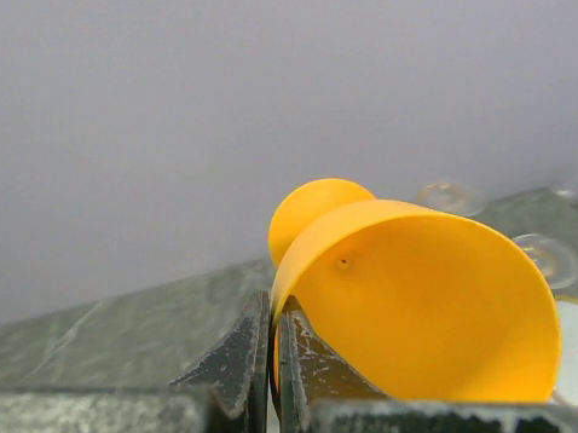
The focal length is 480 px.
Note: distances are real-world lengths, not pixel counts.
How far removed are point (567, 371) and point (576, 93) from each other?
1.558 ft

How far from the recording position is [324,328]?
7.71 inches

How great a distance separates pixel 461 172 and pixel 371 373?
73.5 cm

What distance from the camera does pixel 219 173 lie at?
64.6 cm

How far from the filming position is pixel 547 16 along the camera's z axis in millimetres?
662

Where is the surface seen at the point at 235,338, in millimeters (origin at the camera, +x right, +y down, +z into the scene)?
(-12, 26, 102)

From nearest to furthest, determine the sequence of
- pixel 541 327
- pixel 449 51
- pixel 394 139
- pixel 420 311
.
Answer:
pixel 541 327, pixel 420 311, pixel 449 51, pixel 394 139

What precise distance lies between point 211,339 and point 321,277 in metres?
0.530

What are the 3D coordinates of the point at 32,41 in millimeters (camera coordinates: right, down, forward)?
(-241, -164, 445)

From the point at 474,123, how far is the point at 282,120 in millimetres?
343

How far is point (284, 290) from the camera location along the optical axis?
0.421 feet

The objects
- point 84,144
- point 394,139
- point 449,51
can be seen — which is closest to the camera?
point 84,144

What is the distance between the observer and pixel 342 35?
56.8 cm

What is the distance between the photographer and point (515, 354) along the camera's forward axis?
0.504 feet

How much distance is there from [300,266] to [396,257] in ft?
0.250

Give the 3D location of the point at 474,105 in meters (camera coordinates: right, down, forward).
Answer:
(0.286, -0.170, 0.743)

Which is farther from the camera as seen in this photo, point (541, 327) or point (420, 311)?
point (420, 311)

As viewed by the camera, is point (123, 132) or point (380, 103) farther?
point (380, 103)

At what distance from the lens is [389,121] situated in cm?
69.8

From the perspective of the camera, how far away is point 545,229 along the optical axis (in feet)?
3.019

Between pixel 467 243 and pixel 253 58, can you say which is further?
pixel 253 58

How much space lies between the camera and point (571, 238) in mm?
907

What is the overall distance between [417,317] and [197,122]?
44.6 centimetres
